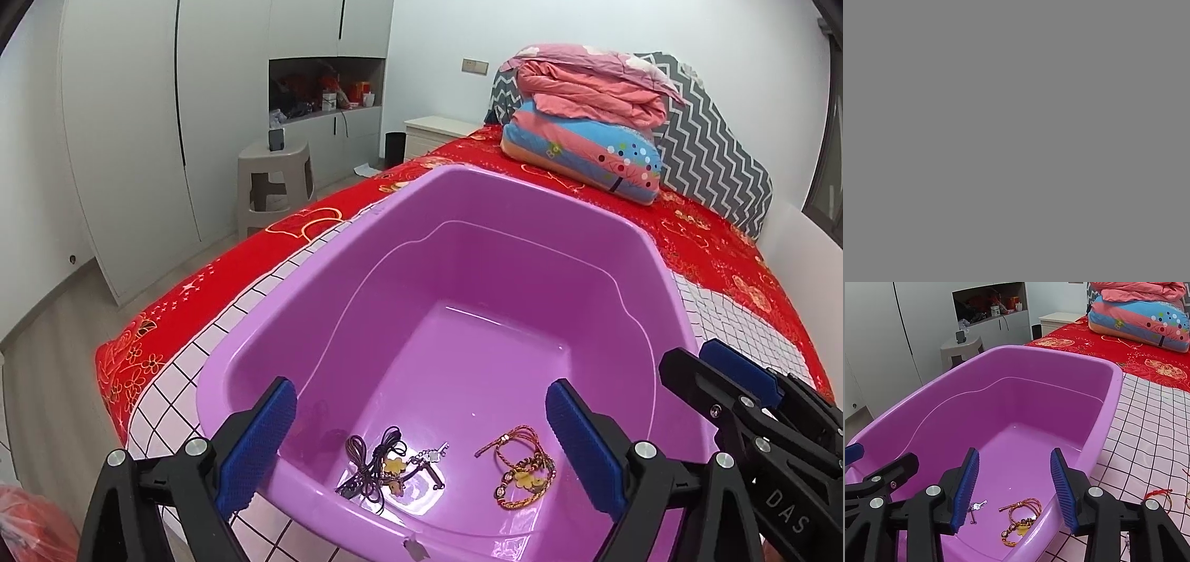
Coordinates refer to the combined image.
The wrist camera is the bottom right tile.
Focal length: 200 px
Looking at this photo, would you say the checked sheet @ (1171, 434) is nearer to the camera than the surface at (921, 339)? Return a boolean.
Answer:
True
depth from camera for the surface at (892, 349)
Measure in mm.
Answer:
1214 millimetres
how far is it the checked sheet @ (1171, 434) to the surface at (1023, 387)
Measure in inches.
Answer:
15.5 inches
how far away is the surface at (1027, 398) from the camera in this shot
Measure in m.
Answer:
0.407 metres
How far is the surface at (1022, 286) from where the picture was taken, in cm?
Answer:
196.3 centimetres
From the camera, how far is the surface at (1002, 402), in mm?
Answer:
417 millimetres
